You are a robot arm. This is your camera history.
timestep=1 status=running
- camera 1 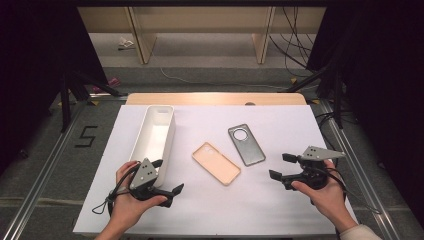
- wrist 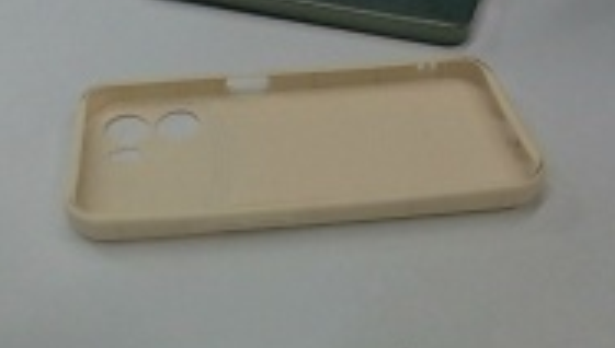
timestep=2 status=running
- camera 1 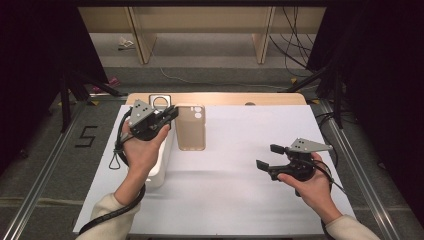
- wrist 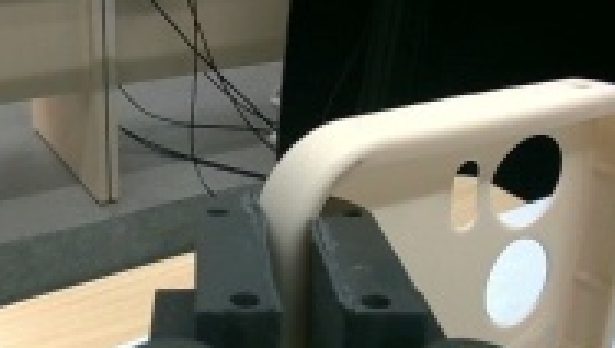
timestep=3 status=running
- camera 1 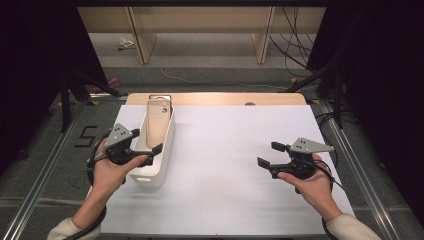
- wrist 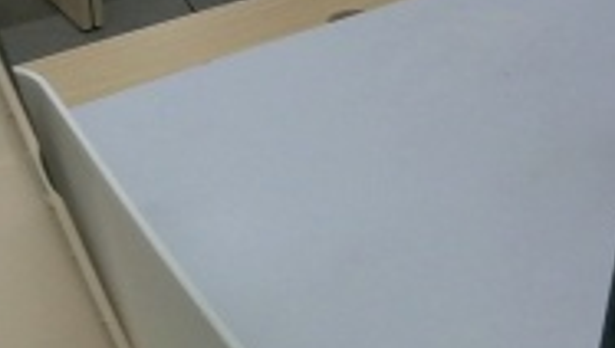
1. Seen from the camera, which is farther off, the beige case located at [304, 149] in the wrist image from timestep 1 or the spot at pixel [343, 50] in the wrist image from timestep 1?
The spot at pixel [343, 50] in the wrist image from timestep 1.
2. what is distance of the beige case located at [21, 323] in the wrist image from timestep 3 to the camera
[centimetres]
23.7cm.
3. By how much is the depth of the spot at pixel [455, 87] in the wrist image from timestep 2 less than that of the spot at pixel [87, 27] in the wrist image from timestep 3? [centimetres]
35.2cm.
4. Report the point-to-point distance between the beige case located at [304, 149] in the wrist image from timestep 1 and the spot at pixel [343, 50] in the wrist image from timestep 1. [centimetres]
7.4cm.
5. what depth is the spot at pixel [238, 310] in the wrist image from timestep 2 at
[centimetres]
7.8cm.
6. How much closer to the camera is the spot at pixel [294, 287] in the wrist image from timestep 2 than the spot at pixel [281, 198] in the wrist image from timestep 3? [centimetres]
25.7cm.
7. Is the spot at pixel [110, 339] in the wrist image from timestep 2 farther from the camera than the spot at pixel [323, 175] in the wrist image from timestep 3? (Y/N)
Y.
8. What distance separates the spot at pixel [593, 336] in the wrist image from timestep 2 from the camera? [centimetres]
21.8cm.
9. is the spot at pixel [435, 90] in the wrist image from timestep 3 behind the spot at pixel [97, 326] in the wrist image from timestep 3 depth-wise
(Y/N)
Y.
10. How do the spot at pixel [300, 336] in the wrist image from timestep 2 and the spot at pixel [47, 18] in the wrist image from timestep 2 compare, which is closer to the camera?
The spot at pixel [300, 336] in the wrist image from timestep 2.
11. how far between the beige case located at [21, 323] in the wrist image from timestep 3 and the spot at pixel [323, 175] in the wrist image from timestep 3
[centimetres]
18.7cm.
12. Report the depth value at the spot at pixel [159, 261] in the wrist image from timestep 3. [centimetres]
19.6cm.
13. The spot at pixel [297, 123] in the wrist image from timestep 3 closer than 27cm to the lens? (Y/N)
N.
